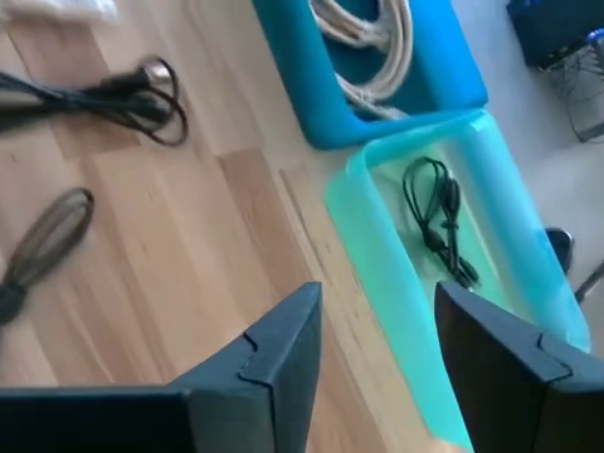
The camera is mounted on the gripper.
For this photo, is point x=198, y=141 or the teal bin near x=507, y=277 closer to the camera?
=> point x=198, y=141
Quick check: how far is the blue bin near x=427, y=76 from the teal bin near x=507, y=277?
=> 23.2 cm
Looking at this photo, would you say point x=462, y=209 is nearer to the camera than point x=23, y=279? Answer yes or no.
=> no
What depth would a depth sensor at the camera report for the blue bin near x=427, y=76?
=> 42.4 cm
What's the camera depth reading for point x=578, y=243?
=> 218.1 cm
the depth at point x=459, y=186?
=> 42.0 cm
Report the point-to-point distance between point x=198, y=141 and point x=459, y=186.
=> 27.1 cm
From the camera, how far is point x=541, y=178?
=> 215.2 cm
